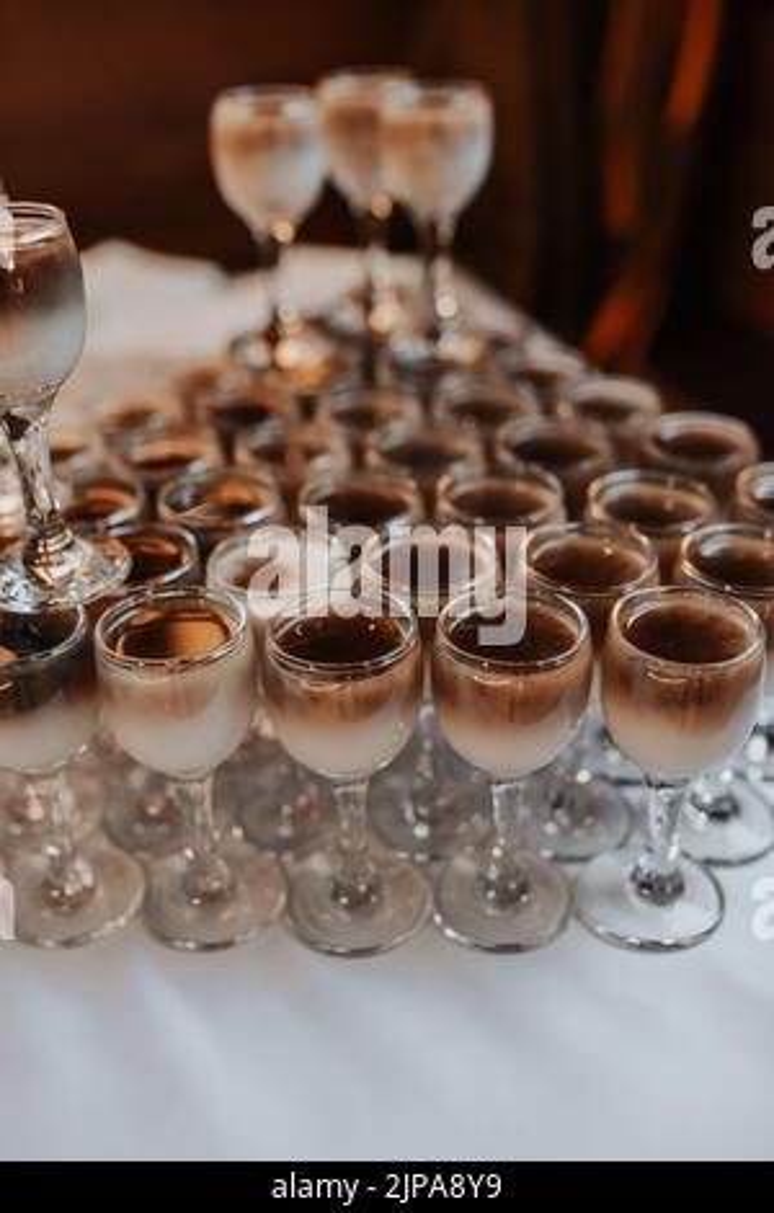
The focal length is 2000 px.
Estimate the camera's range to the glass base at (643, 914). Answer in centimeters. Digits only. 61.6
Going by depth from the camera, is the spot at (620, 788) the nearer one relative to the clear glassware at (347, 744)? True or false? false
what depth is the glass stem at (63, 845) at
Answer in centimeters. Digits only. 64.3
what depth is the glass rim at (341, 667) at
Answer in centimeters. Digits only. 57.9
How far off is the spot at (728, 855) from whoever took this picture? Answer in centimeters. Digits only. 64.3
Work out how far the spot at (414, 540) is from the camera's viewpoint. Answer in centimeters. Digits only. 68.2
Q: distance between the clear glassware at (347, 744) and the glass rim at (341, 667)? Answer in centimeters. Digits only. 2.6
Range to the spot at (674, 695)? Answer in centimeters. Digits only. 57.7
